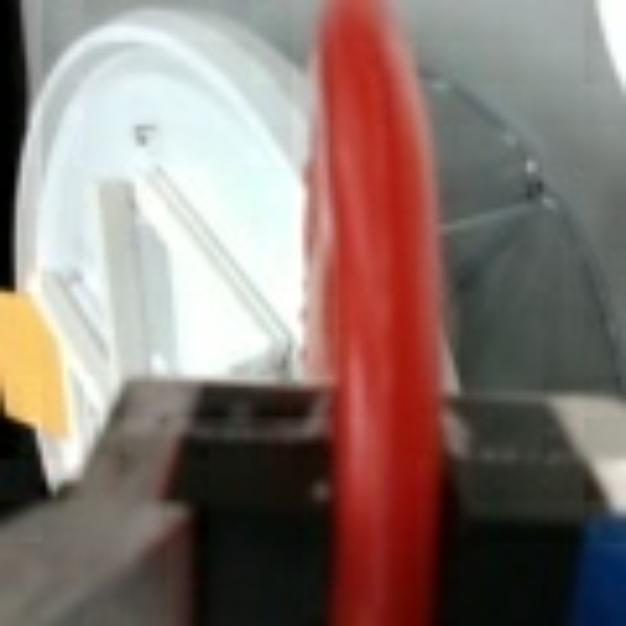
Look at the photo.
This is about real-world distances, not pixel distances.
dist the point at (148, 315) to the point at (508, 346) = 4.8 inches.
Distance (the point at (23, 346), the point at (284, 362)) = 7.8 inches.
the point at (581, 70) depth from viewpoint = 8.9 inches.
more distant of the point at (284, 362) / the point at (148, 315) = The point at (148, 315).
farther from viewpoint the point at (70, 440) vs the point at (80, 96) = The point at (70, 440).
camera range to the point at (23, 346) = 14.3 inches.
